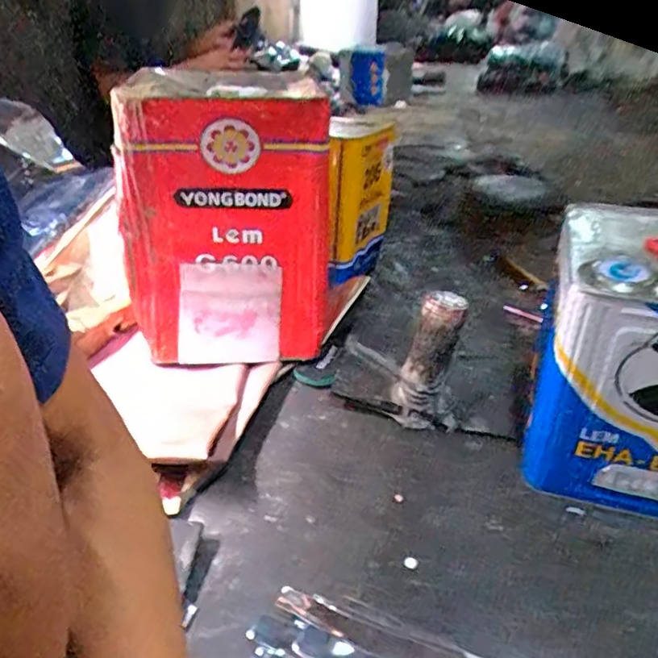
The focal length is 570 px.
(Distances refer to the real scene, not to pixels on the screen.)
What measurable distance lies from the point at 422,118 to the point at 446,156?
1155 millimetres

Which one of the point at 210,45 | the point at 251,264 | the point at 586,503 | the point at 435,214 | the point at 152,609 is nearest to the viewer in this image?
the point at 152,609

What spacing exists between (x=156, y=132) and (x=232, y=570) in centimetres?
47.9

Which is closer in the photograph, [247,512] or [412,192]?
[247,512]

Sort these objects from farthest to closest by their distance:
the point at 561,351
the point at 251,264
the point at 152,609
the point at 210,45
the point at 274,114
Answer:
1. the point at 210,45
2. the point at 251,264
3. the point at 274,114
4. the point at 561,351
5. the point at 152,609

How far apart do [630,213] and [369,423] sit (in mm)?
390

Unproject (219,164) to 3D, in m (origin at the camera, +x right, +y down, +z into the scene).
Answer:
(-0.130, -0.196, 0.677)

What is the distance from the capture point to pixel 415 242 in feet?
3.914

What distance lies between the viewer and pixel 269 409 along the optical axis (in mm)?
731

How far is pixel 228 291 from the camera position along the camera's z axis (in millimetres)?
772

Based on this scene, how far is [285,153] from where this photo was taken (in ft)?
2.216

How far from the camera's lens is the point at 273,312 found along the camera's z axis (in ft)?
2.572

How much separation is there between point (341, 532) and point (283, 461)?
0.118 m

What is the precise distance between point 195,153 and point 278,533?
17.27 inches

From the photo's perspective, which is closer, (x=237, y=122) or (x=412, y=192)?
(x=237, y=122)

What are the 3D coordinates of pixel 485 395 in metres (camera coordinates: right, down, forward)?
(0.213, 0.091, 0.780)

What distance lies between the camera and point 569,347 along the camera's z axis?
544mm

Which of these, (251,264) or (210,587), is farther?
(251,264)

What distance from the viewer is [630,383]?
0.536m

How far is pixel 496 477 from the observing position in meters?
0.671

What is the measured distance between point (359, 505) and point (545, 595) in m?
0.208

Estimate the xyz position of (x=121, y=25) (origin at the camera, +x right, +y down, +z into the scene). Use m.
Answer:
(-0.265, -0.387, 0.727)

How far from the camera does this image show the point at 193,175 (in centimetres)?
68.3
